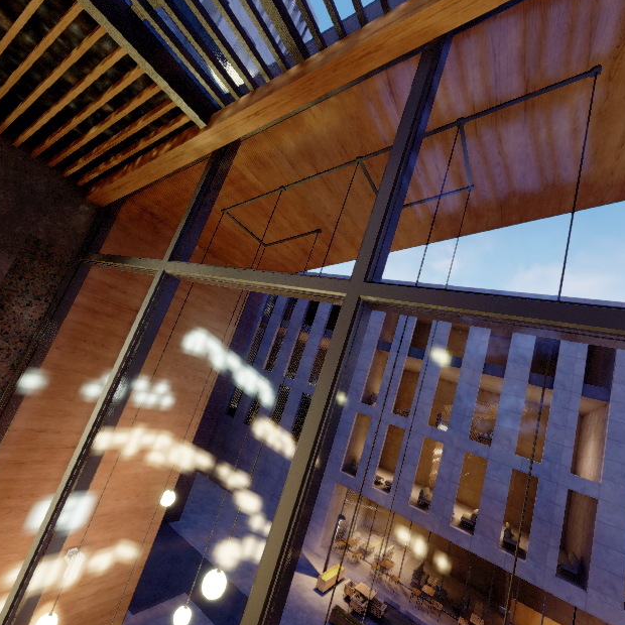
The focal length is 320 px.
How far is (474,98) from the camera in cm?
289

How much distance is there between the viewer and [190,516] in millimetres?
16946

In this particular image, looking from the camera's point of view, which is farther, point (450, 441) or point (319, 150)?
point (450, 441)

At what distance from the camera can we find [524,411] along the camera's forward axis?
20.8 metres

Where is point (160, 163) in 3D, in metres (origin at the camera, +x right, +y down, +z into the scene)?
(-1.63, -1.60, 3.48)

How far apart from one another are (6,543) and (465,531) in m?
17.0

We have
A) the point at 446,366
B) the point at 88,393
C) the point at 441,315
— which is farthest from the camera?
the point at 446,366

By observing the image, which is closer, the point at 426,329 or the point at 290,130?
the point at 290,130

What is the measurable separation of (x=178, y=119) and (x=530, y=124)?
11.1ft

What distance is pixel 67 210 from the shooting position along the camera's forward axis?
3974 millimetres

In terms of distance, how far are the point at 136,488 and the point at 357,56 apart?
21.0 feet

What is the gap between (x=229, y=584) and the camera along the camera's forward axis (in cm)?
1291

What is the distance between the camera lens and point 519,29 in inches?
94.4

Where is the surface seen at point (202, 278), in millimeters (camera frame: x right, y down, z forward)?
(-919, -280, 2695)

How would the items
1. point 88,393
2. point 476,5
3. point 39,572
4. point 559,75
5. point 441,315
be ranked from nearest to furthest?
1. point 441,315
2. point 476,5
3. point 39,572
4. point 559,75
5. point 88,393

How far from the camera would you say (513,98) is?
2.87m

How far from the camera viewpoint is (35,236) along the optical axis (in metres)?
3.77

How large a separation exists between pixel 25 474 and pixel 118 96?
4.52 m

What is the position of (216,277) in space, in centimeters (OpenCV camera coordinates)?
(-76, -27, 255)

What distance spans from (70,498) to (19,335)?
226 centimetres

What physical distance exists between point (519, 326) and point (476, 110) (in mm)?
2568

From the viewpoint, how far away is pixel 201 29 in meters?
2.95
